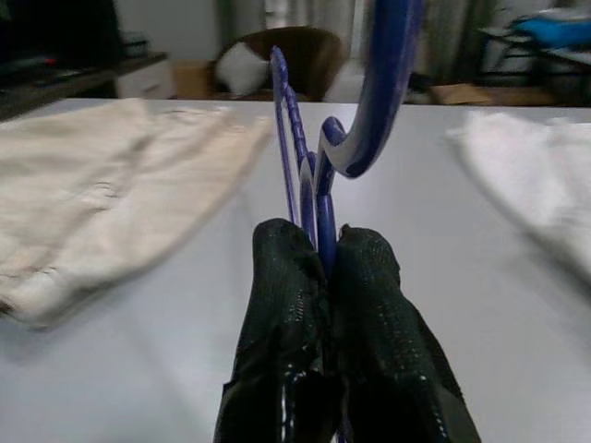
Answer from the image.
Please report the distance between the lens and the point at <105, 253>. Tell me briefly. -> About 11.6 in.
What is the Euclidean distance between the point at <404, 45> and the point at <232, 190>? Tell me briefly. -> About 14.8 in, straight-line.
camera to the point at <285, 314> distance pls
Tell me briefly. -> 2.5 in from the camera.
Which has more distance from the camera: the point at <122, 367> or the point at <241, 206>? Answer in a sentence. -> That's the point at <241, 206>.
